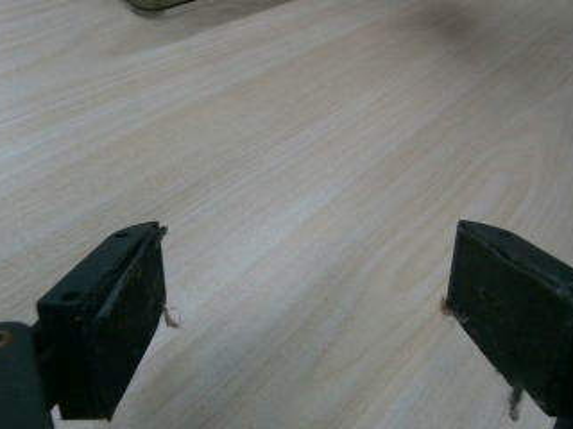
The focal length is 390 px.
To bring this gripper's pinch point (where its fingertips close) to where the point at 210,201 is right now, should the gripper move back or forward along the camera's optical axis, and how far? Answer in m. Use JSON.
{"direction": "forward", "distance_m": 0.040}

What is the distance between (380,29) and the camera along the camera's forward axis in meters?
0.266

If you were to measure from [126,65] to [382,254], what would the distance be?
152 mm

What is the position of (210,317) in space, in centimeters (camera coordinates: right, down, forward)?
(-2.5, 3.4, 12.6)

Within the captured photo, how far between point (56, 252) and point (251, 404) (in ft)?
0.264

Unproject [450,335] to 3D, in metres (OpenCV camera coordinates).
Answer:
(0.059, 0.044, 0.141)

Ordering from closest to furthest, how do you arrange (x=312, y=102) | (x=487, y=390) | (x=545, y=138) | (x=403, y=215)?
1. (x=487, y=390)
2. (x=403, y=215)
3. (x=312, y=102)
4. (x=545, y=138)

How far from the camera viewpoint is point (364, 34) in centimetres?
25.7

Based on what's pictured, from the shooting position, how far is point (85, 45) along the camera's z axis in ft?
0.629

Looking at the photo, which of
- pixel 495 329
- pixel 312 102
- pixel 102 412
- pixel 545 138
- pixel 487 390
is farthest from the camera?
pixel 545 138

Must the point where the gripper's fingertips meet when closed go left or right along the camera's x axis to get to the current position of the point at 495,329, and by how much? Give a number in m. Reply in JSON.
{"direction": "right", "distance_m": 0.037}

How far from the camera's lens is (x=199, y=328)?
0.403ft

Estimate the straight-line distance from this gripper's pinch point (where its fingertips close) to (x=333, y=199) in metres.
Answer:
0.057

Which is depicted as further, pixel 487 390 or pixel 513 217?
pixel 513 217

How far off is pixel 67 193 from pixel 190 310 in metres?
0.065

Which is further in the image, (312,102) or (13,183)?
(312,102)

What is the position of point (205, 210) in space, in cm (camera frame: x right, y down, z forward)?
(-3.2, -0.2, 15.0)

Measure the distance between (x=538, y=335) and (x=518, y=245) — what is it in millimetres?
20

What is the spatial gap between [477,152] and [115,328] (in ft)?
0.654

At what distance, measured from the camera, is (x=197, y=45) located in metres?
0.211

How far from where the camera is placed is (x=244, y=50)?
0.218 meters

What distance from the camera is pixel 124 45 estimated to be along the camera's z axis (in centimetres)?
19.8

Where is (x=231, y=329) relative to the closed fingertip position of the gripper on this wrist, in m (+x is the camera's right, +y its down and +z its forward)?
(-0.025, 0.031, 0.012)

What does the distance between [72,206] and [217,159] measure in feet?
0.194

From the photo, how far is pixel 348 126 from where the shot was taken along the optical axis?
0.198 metres

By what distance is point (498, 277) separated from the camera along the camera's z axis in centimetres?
8.1

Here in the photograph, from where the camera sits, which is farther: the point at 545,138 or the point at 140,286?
the point at 545,138
